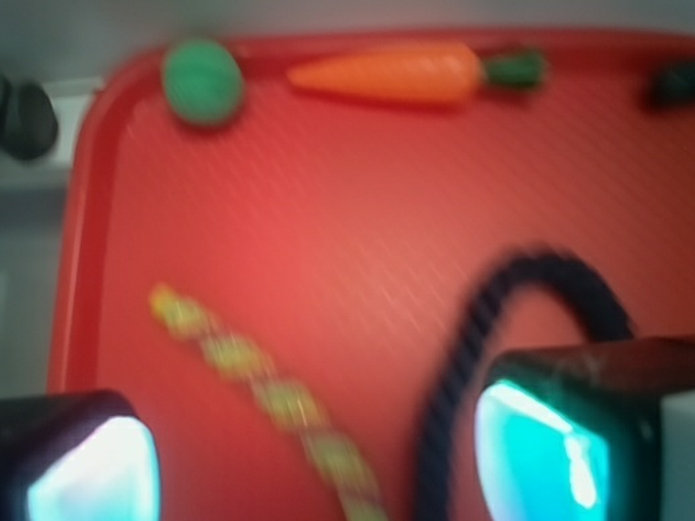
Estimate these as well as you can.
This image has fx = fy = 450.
Query: So how far away from us is the point at [164, 275] in this picture?
Result: 22.0 cm
Query: Could you estimate how far the point at [19, 90] is from the camera?
Result: 23.4 cm
Query: How far into the scene is the point at [279, 197], counting from the camera?
Result: 22.7 cm
Query: Q: distance between the point at [164, 275] and the point at [391, 279]?
Result: 11.4 cm
Query: How far is the point at [369, 178] from where the picture was taken?
Result: 22.8 cm
Query: 50 cm — is the point at [391, 279] closer than that to the camera? Yes or no?
Result: Yes
Query: how far away is the point at [620, 294] from the camera in this shot
Result: 21.3 cm
